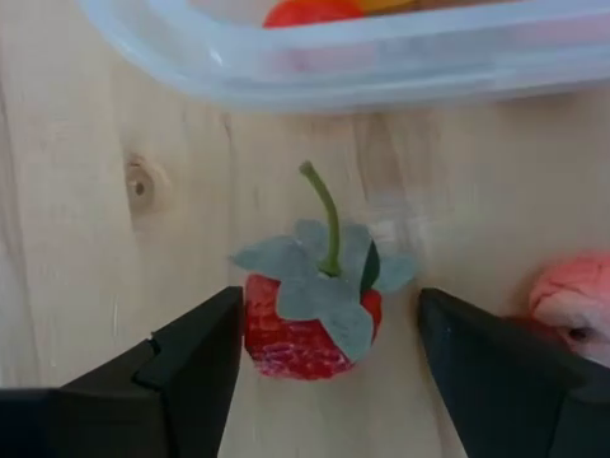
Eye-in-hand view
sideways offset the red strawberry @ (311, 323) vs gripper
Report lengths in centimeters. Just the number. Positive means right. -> -0.7
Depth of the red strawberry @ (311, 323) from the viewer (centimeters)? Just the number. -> 8.6
